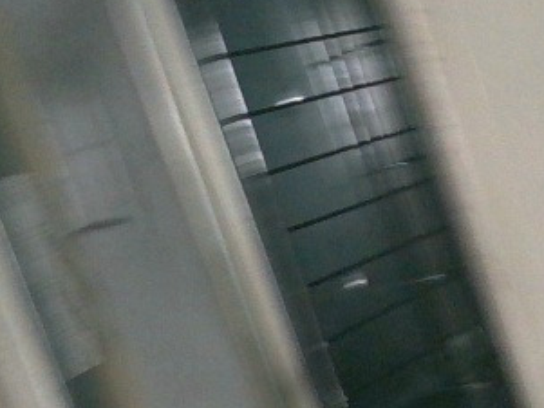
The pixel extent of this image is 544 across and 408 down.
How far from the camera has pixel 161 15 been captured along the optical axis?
304 millimetres

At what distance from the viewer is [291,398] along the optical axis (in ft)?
0.96

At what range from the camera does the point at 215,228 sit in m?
0.30

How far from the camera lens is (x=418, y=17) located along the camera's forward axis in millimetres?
170

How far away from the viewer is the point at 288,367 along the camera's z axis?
0.29 metres

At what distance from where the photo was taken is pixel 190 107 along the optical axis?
0.30 metres

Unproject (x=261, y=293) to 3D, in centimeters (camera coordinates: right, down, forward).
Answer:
(-0.4, 3.6, 29.5)

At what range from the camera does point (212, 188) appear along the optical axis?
11.81 inches

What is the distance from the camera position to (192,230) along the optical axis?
335 millimetres

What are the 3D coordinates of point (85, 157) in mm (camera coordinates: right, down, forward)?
(-78, -19, 328)

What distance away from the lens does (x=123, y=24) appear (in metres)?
0.31
